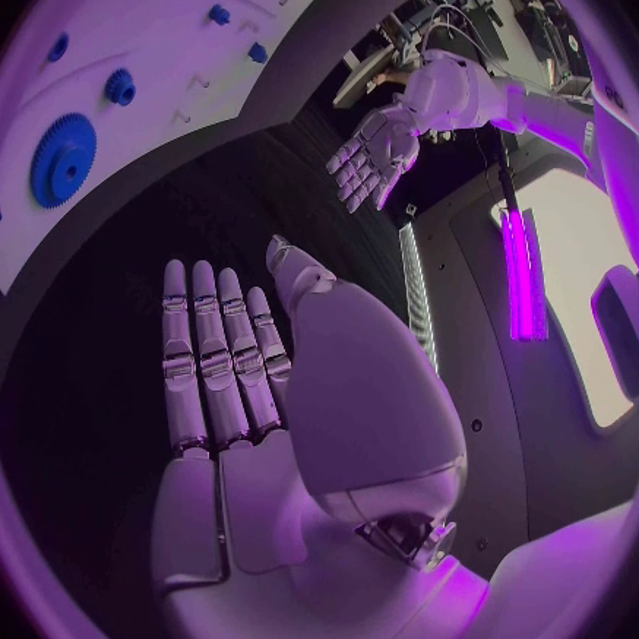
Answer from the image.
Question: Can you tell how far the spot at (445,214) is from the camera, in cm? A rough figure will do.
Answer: 208 cm

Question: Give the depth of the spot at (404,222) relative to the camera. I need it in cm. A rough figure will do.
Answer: 270 cm

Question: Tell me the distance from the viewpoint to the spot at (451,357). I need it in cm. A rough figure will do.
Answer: 132 cm

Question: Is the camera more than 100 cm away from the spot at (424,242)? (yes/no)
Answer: Yes

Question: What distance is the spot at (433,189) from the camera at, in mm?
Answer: 2261 mm

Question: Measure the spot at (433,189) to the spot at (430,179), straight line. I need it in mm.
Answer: 129 mm

